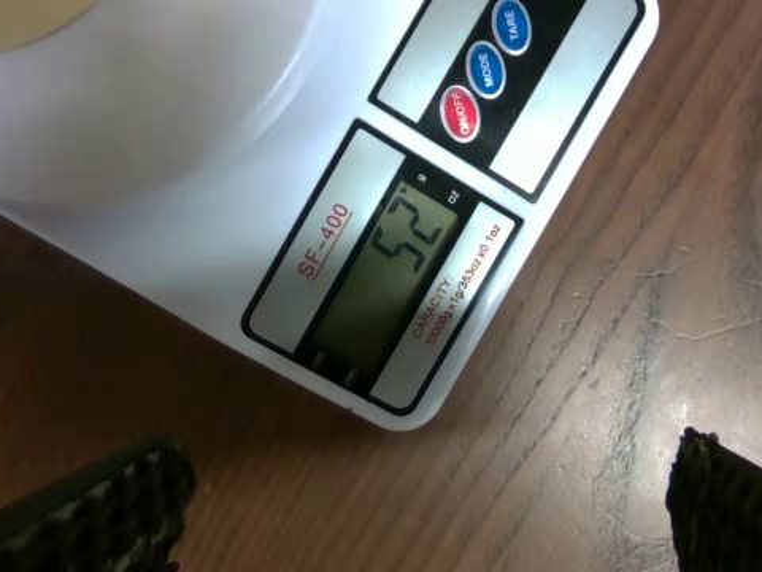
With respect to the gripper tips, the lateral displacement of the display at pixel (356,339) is 2.2 centimeters left.
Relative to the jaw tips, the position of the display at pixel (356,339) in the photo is higher.
